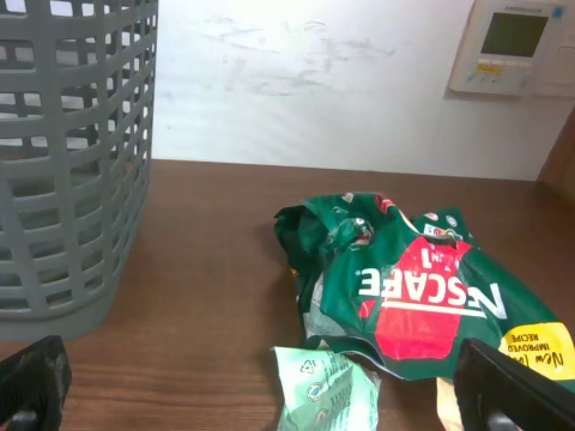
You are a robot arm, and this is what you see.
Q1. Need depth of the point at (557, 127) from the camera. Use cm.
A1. 65.0cm.

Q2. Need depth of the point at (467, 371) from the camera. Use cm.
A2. 9.2cm.

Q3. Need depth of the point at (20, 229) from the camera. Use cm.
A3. 22.2cm.

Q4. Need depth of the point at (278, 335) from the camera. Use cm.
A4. 32.3cm.

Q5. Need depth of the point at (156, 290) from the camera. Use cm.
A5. 35.0cm.

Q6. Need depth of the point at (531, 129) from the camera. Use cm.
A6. 64.6cm.

